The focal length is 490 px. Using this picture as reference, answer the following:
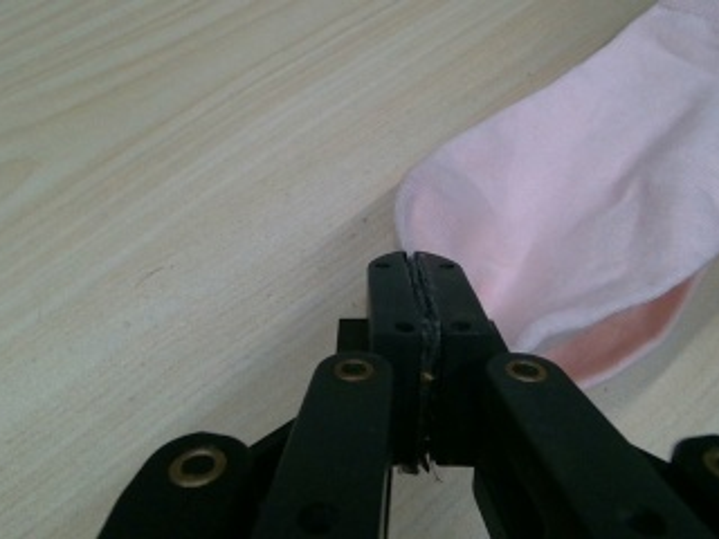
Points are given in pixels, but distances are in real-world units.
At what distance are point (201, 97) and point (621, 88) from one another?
14.4 cm

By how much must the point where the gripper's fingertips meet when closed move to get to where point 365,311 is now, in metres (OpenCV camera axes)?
(-0.010, 0.005, 0.033)

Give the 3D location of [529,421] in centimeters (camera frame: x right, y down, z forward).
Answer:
(2.1, 1.9, 6.1)

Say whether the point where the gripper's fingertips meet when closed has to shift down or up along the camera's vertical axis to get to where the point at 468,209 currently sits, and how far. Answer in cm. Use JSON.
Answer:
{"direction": "up", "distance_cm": 2.5}

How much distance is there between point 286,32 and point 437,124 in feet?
0.230

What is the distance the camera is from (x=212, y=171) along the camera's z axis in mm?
163

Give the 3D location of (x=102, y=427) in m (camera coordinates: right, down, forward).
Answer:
(-0.068, 0.042, 0.130)

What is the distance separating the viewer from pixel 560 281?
130 millimetres

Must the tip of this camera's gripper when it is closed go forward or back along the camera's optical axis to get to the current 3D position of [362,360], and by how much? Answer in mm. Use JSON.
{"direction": "back", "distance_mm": 39}

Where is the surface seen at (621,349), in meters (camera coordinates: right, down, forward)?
(0.071, 0.022, 0.130)

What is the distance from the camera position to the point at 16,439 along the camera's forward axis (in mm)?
129

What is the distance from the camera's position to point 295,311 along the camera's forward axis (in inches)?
5.72

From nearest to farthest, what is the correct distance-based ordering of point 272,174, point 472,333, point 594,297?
point 472,333, point 594,297, point 272,174

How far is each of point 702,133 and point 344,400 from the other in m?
0.137

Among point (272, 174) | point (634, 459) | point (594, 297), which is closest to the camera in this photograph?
point (634, 459)

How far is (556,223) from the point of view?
0.462ft

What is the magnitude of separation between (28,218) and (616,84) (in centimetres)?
19.4

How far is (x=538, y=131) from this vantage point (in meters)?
0.153

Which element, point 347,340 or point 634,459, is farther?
point 347,340

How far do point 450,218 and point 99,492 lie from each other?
0.380 ft

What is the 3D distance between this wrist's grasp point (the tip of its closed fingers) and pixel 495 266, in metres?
0.036

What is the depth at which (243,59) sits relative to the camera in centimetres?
18.2

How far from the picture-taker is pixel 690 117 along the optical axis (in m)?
0.145

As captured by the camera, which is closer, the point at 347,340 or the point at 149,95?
the point at 347,340

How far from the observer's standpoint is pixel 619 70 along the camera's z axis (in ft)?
0.526

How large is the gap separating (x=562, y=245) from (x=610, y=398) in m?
0.044
